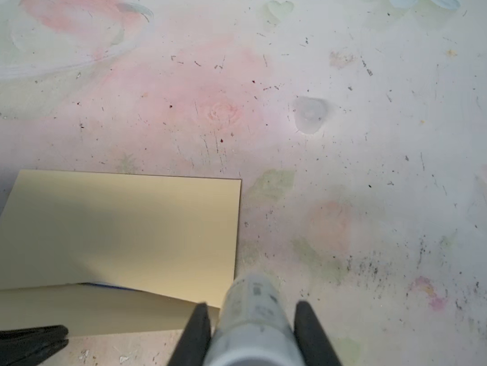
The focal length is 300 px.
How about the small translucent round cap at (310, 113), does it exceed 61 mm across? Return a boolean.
false

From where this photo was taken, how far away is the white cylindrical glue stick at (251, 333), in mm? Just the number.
73

